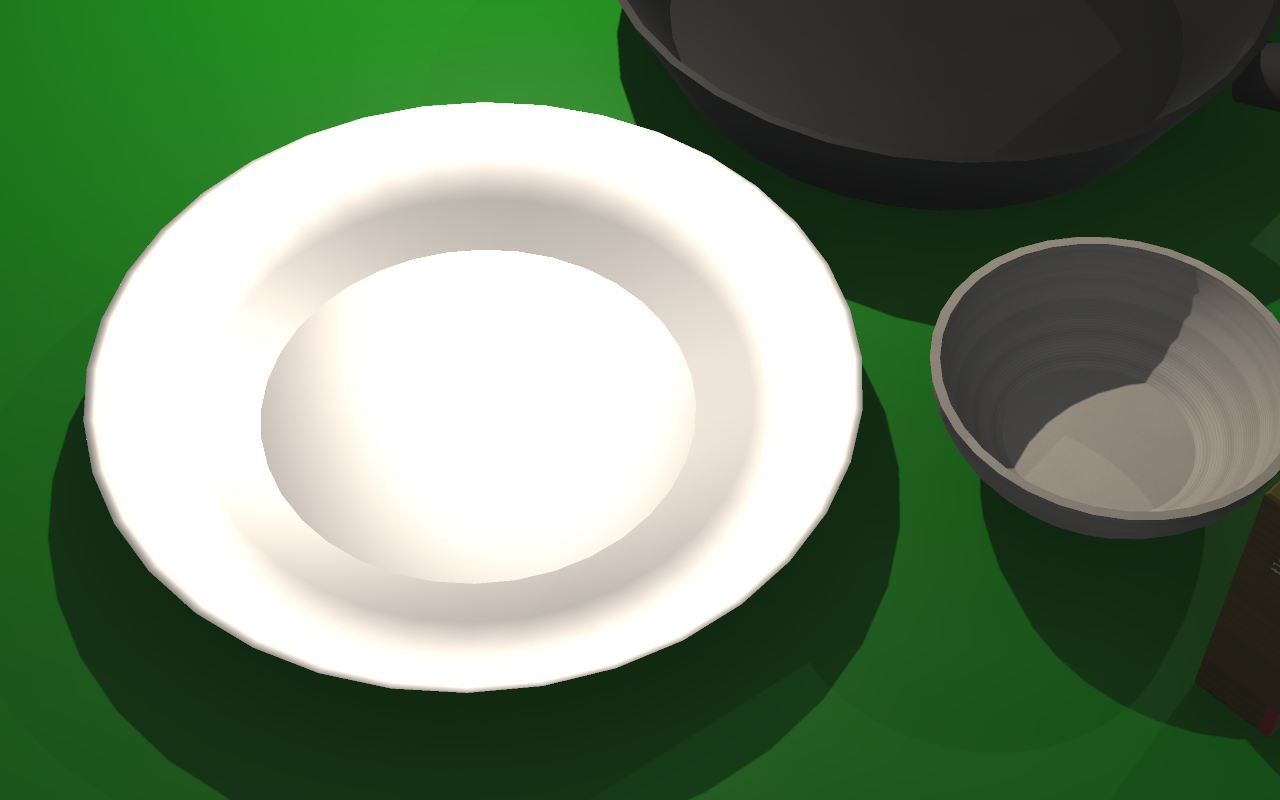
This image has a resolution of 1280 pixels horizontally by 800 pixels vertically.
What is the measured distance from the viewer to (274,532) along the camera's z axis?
63.6 centimetres

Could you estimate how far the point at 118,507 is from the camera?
62.1cm

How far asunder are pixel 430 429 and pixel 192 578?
0.093 meters

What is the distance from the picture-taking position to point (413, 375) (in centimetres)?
68.0

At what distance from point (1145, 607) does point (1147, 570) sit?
0.53 inches

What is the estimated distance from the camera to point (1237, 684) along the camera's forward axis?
1.968 feet

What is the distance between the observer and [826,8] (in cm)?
79.6

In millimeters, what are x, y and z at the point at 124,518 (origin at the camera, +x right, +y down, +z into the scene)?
(-146, 34, 618)

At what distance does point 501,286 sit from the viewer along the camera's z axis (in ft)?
2.312

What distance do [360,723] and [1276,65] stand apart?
36.7 centimetres

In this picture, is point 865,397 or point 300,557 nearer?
point 300,557

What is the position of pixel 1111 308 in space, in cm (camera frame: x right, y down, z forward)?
(14.8, -2.9, 68.4)

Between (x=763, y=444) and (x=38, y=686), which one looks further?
(x=763, y=444)

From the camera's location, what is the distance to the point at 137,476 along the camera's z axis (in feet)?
2.077

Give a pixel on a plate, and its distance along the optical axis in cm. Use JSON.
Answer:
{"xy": [473, 397], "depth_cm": 67.4}

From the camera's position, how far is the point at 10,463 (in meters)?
0.661

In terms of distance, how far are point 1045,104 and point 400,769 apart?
33.6 cm
